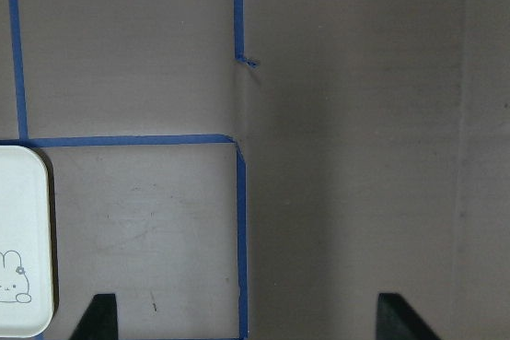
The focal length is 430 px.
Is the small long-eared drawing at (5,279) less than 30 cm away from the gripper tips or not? No
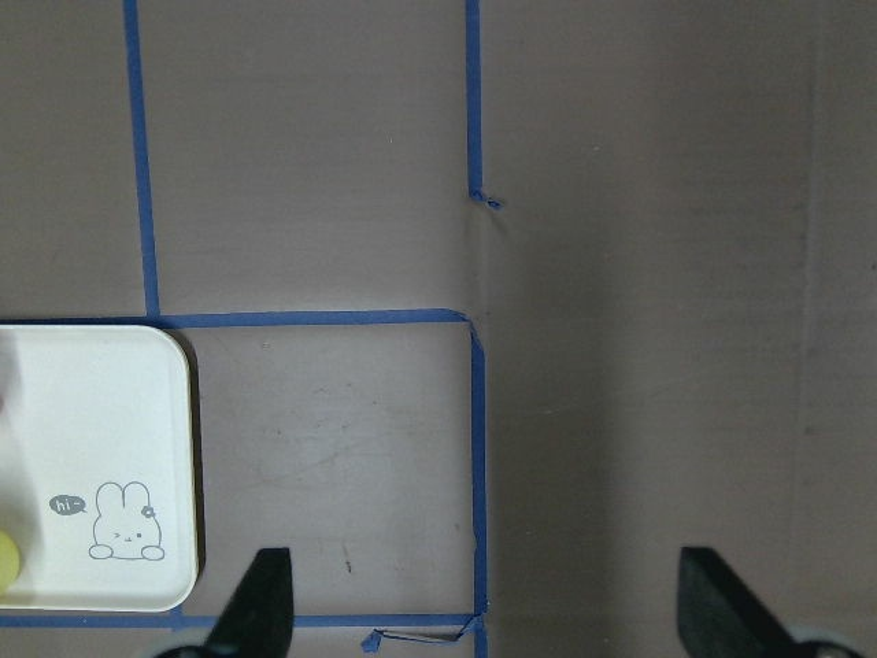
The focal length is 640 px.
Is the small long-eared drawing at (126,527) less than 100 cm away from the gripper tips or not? Yes
